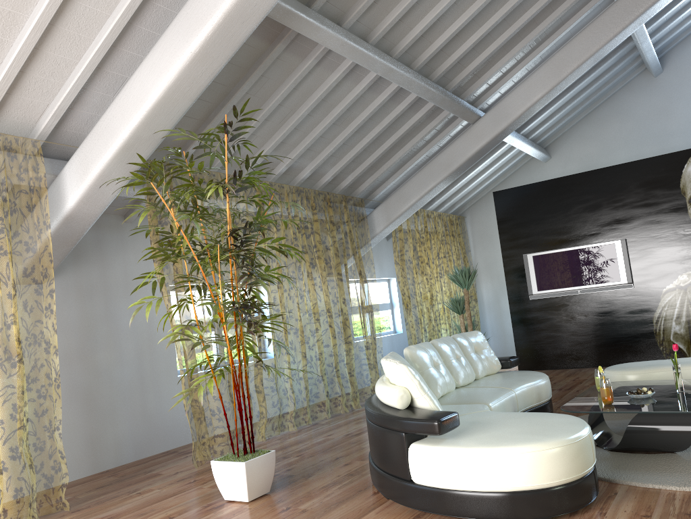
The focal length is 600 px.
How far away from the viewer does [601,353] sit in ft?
25.9

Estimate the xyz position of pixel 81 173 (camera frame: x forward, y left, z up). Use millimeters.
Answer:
(4241, 1872, 610)

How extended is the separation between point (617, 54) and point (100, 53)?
6.91 m

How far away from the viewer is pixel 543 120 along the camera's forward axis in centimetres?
904

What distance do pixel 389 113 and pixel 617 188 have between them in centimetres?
338

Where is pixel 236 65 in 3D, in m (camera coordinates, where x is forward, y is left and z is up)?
(4.77, 0.87, 1.55)

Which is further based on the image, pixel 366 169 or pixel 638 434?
pixel 366 169

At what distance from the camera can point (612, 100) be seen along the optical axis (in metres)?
9.41

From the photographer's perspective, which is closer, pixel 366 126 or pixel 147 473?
pixel 147 473

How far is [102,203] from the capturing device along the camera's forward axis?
4469mm

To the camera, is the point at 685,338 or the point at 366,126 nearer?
the point at 366,126

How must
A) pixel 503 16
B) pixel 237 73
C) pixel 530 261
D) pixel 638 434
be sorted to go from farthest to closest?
1. pixel 530 261
2. pixel 503 16
3. pixel 237 73
4. pixel 638 434

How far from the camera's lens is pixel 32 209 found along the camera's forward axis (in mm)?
8758

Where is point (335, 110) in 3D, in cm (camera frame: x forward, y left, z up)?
(597, 10, 148)

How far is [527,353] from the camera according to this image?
8.44m

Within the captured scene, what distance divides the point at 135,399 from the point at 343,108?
11.2 feet

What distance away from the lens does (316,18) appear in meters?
4.47

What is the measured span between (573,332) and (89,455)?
6.10 metres

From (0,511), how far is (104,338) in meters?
3.23

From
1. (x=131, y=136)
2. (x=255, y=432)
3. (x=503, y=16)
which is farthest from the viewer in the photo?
(x=255, y=432)

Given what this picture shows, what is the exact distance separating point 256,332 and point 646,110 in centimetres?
783

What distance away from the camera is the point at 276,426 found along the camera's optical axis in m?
9.03

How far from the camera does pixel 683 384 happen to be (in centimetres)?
432
